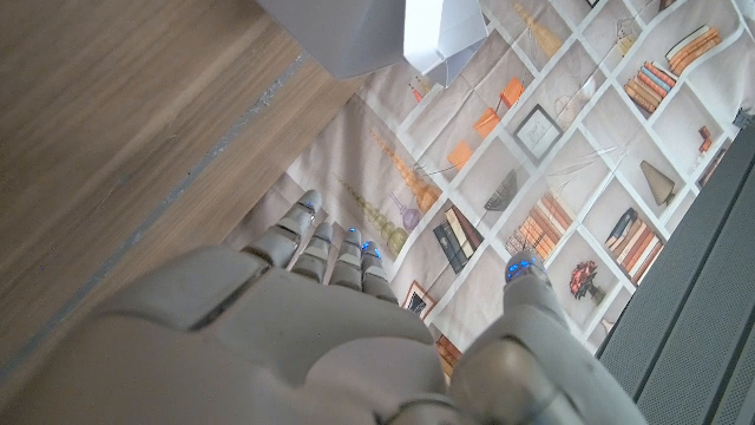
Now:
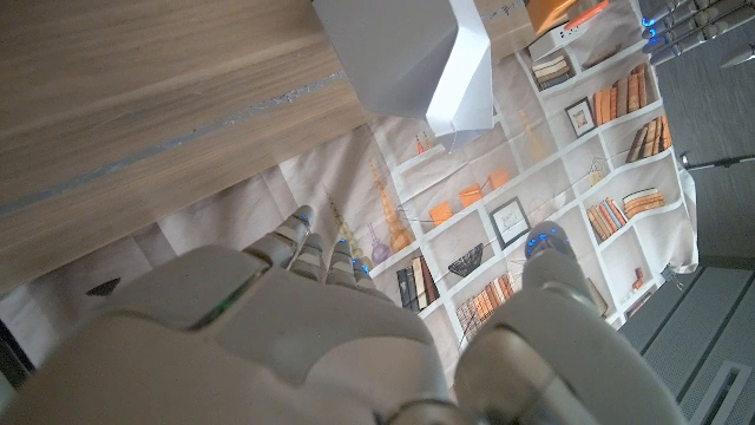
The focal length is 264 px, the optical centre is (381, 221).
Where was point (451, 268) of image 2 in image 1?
[487, 207]
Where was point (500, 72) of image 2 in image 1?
out of view
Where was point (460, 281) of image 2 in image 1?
[501, 216]
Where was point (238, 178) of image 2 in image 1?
[255, 199]
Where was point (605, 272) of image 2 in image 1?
[662, 146]
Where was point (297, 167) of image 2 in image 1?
[304, 166]
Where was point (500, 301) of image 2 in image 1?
[549, 221]
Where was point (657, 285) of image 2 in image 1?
[731, 137]
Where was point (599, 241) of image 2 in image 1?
[647, 115]
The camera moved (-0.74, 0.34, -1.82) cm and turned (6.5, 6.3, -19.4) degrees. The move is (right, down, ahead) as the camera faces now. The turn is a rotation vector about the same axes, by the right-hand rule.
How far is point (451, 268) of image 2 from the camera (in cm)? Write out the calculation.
Match in image 1: (487, 207)
Lens distortion: small
With the camera's turn undone = (487, 207) rotated by (-6.5, -6.3, 19.4) degrees = (449, 267)
Shift in x = 449 − 451 = -2 px, too small to triangulate
Depth ≈ 63.8 cm
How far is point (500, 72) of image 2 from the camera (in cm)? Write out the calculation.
Match in image 1: out of view, so can't triangulate
Depth ≈ 72.8 cm
